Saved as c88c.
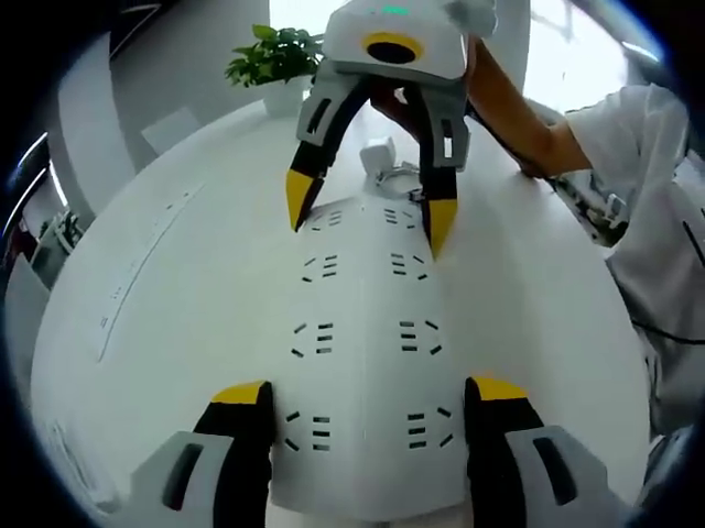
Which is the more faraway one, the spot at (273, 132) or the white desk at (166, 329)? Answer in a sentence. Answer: I'd go with the spot at (273, 132).
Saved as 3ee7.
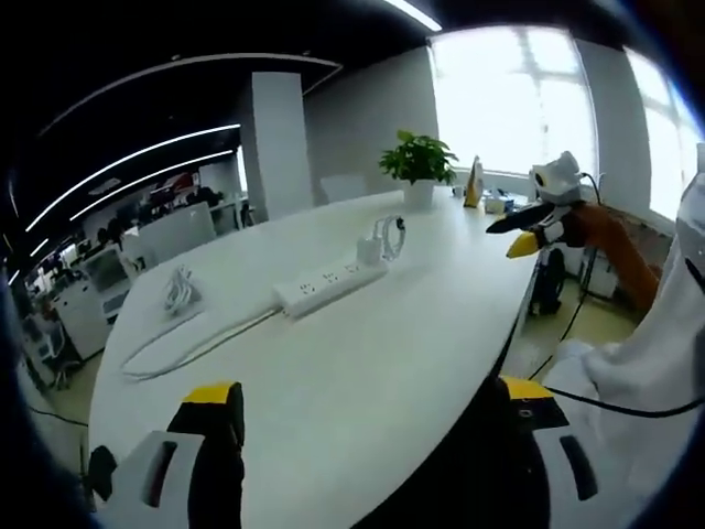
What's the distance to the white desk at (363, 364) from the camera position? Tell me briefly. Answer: Approximately 0.243 meters.
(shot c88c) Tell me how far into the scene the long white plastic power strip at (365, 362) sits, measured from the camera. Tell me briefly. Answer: 0.092 meters from the camera.
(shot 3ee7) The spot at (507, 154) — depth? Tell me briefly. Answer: Depth: 1.714 meters.
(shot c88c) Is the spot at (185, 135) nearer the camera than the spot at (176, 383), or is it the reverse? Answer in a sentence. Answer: The spot at (176, 383) is closer.
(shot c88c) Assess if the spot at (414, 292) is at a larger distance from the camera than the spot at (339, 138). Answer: no
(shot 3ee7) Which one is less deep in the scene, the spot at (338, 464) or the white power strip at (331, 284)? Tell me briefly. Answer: The spot at (338, 464).
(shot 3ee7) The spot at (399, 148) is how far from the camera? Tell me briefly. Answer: Maybe 0.939 meters.
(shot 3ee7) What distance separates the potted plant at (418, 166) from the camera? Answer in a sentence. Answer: The potted plant at (418, 166) sits about 0.906 meters away.
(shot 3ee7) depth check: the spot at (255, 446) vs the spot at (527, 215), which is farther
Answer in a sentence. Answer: The spot at (527, 215) lies farther out.
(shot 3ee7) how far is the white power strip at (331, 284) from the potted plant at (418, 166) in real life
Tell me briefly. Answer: Just about 0.777 meters.
